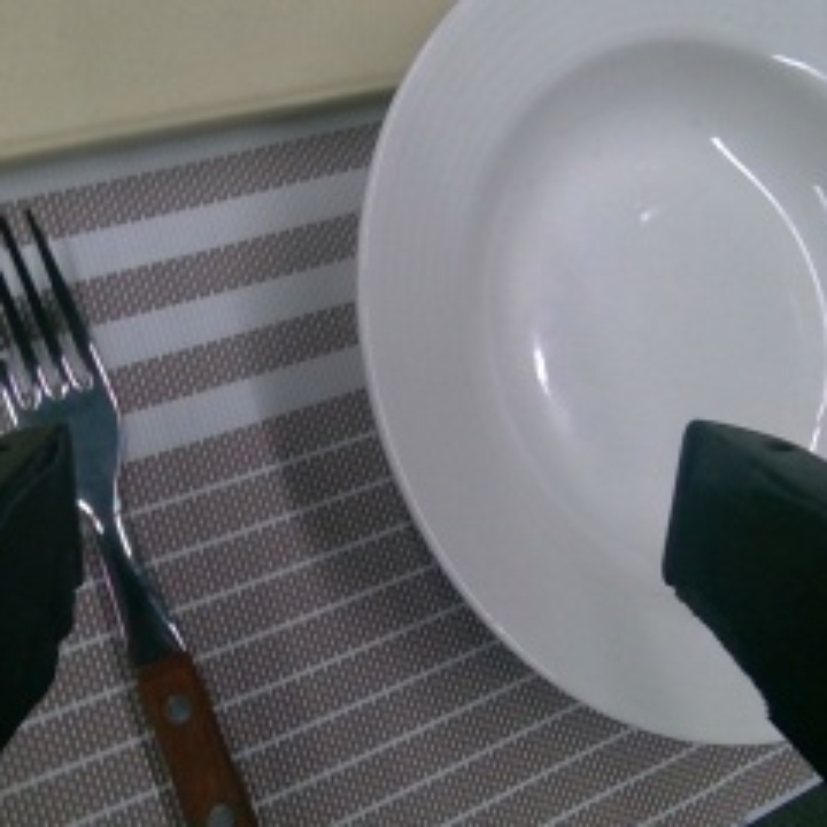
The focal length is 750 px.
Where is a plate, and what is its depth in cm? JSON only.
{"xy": [694, 218], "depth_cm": 22.2}
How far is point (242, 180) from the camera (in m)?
0.194
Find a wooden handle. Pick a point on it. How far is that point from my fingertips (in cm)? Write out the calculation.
Where the fingertips would meet: pixel (364, 456), depth ≈ 11.2 cm
Wooden handle: pixel (170, 690), depth ≈ 17.5 cm
Forward = object depth − fingertip depth = 17.5 − 11.2 = 6.3 cm
Right of the fingertips ≈ -4.0 cm
Down from the fingertips ≈ 5.8 cm
Straight-line distance = √(forward² + right² + down²) = √(6.3² + (-4.0)² + 5.8²) = 9.5 cm
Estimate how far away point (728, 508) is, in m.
0.087
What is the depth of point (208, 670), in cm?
18.3
